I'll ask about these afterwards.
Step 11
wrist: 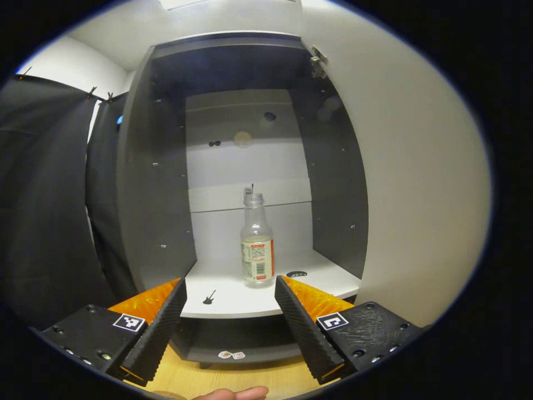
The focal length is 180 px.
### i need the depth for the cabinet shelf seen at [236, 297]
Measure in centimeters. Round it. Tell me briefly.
Somewhere near 27 cm.

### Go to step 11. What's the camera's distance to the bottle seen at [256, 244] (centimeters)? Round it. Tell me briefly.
Depth: 31 cm.

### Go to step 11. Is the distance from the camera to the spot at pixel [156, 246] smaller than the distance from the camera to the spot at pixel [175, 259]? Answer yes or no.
yes

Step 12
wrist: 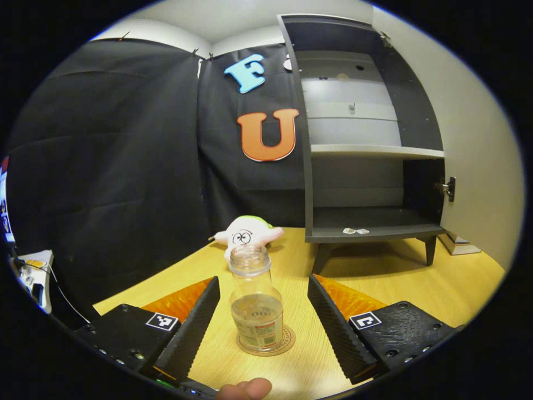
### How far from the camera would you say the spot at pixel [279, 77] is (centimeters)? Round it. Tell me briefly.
Roughly 78 cm.

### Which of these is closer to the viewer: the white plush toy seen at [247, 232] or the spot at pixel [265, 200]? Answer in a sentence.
The white plush toy seen at [247, 232] is closer to the camera.

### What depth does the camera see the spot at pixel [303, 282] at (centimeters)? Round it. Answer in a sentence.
It's roughly 39 cm from the lens.

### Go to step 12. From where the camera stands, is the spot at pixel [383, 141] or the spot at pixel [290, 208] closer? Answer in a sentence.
The spot at pixel [383, 141] is closer to the camera.

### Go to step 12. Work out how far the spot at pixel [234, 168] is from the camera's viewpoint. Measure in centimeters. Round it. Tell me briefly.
88 cm or so.

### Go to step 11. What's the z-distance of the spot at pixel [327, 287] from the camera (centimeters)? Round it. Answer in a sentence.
It's about 27 cm away.

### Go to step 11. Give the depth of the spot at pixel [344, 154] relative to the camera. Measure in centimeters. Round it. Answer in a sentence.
Its depth is about 32 cm.

